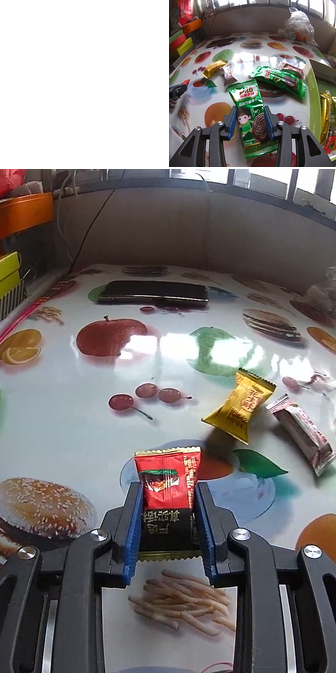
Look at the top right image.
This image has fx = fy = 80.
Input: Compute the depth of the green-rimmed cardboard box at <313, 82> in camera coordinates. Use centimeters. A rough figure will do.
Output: 13 centimeters
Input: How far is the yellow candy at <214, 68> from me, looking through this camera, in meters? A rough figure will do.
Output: 0.20 meters
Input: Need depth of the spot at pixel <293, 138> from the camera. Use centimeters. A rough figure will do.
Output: 6 centimeters
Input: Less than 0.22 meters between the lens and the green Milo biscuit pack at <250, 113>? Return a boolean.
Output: true
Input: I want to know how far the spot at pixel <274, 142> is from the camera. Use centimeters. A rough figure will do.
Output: 9 centimeters
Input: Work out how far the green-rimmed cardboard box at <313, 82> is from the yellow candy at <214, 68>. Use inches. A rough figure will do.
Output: 10 inches
